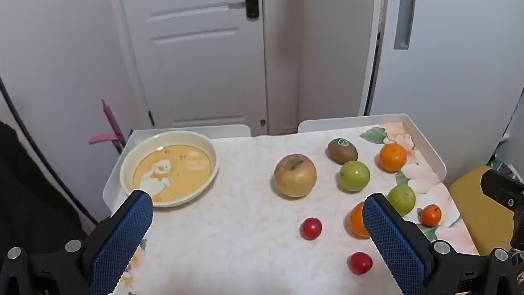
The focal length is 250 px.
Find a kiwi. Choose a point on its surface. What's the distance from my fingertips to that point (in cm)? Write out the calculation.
Where the fingertips would meet: pixel (258, 189), depth ≈ 13.1 cm
Kiwi: pixel (342, 151), depth ≈ 46.1 cm
Ahead = object depth - fingertip depth = 46.1 - 13.1 = 33.0 cm
Right of the fingertips ≈ 16.0 cm
Down from the fingertips ≈ 1.7 cm
Total distance = sqrt(ahead^2 + right^2 + down^2) = sqrt(33.0^2 + 16.0^2 + 1.7^2) = 36.7 cm
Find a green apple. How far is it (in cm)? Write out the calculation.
Pixel: (353, 175)
Edge pixels: (354, 160), (354, 192)
Span in pixels = 192 - 160 = 32 px
True span ≈ 5.4 cm
Distance = focal length * true span / span in pixels = 250 * 5.4 / 32 = 42.2 cm
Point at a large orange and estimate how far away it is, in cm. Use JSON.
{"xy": [391, 154], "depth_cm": 43.0}
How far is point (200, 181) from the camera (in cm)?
44.6
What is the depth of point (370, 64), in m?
0.530
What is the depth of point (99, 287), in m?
0.055
